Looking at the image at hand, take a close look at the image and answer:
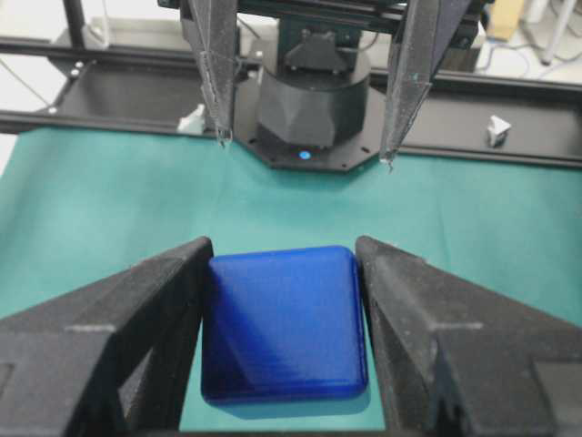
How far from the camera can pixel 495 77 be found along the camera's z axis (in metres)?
0.717

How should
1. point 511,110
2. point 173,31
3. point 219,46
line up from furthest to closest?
point 173,31 → point 511,110 → point 219,46

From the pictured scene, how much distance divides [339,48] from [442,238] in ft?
0.689

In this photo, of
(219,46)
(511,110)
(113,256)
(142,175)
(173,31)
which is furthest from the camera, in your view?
(173,31)

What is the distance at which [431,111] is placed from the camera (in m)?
0.695

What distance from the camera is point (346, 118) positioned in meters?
0.611

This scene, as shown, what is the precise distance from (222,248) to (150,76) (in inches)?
10.90

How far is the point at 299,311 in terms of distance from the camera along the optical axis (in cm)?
13.7

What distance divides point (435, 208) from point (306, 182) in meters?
0.134

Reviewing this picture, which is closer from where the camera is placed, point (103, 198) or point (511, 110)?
point (103, 198)

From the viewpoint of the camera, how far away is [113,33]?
795 mm

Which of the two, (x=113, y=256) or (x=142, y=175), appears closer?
(x=113, y=256)

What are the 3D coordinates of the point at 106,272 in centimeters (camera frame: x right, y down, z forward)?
(-16.1, 4.0, 52.6)

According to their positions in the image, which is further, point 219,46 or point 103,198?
point 103,198

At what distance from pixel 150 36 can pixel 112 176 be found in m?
0.290

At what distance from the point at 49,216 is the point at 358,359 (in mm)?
492

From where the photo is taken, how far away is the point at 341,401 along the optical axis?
0.434ft

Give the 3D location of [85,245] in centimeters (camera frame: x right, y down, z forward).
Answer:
(-18.5, 1.6, 54.3)

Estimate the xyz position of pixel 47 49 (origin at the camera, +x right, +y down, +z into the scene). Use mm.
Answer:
(-293, -217, 724)

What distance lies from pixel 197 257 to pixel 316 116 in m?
0.485

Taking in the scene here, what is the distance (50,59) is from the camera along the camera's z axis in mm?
728

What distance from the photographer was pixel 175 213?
0.580 m

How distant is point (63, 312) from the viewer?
91 mm
